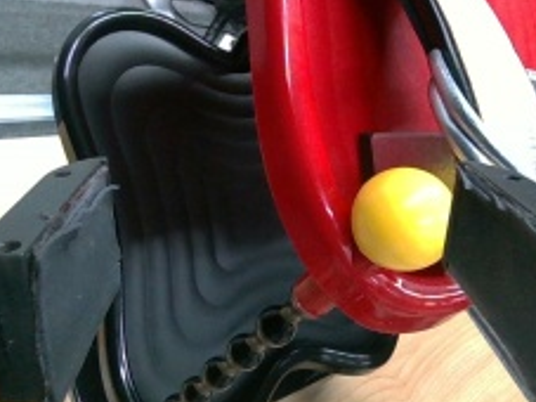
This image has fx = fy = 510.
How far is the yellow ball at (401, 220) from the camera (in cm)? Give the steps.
Physical size ≈ 3.1 cm
Edge pixels: (401, 169), (401, 270)
Size in pixels = 270 - 169 = 101 px
Distance = focal length * physical size / size in pixels = 510 * 3.1 / 101 = 15.7 cm
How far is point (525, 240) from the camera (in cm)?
8.3
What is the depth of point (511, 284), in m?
0.088
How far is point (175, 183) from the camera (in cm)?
36.2
